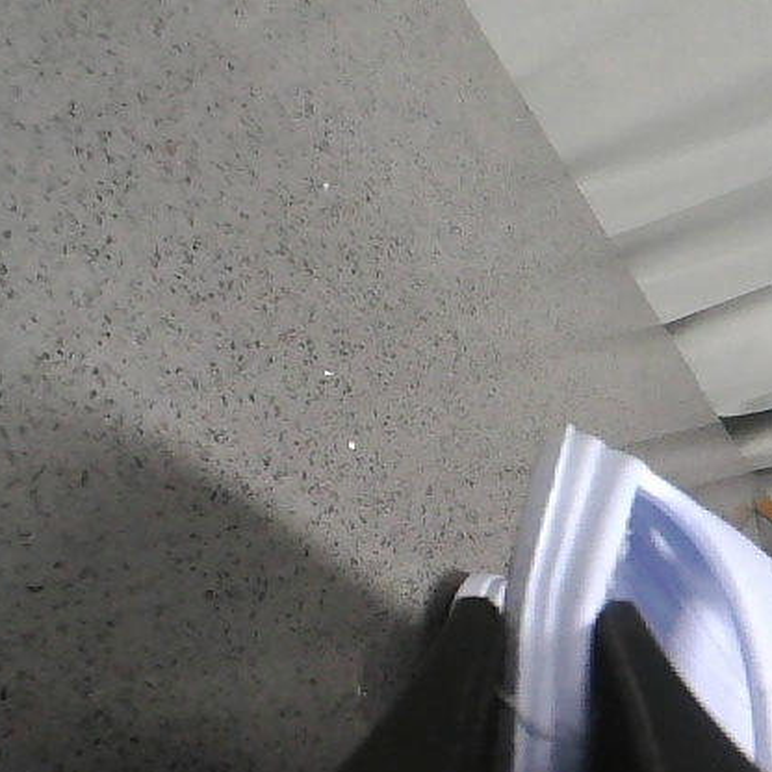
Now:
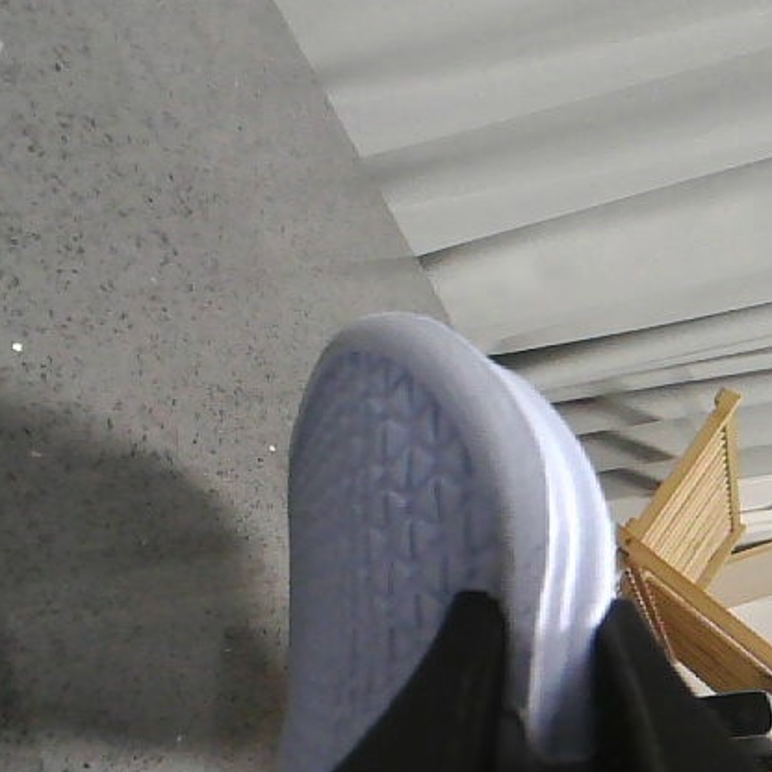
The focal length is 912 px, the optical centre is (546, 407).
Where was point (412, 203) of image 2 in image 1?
[658, 274]
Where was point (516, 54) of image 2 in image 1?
[758, 119]
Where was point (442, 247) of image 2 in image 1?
[689, 313]
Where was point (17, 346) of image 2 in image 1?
[352, 444]
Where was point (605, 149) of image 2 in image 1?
out of view
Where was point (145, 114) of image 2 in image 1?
[435, 227]
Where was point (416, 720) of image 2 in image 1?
on the gripper
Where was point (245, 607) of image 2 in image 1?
hidden
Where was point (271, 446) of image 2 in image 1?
hidden
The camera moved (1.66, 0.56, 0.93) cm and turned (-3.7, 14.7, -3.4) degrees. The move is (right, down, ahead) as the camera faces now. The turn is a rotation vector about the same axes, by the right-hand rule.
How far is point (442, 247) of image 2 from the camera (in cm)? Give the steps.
Same point in image 1: (689, 313)
Lens distortion: small
With the camera's turn undone = (689, 313) rotated by (3.7, -14.7, 3.4) degrees = (461, 255)
Shift in x = 461 - 442 = 19 px
Pixels from centre = 461 - 546 = -85 px
Depth = (focal length * move right - pixels from centre * move ahead) / shift = (912 * 1.66 - (-85) * 0.93) / 19 = (1513.92 - (-79.05)) / 19 = 1592.97 / 19 = 83.8 cm
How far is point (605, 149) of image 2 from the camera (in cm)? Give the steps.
Same point in image 1: out of view, so can't triangulate
Estimated depth ≈ 74.3 cm
